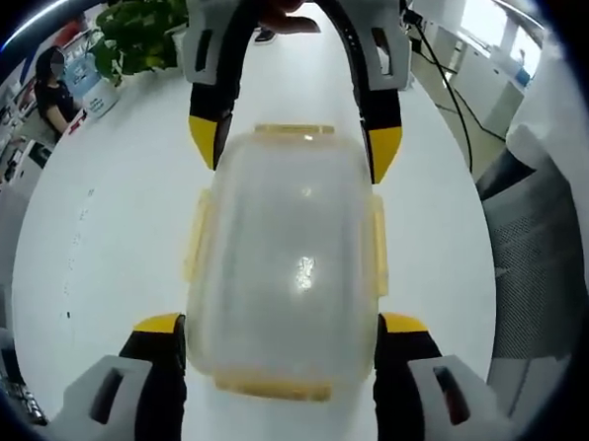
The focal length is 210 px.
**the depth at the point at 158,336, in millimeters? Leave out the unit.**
69

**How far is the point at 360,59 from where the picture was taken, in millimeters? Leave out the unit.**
79

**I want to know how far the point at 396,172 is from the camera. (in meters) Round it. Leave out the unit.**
0.22

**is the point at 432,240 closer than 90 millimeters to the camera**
No

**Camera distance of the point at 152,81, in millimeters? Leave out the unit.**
366

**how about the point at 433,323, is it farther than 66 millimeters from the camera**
Yes

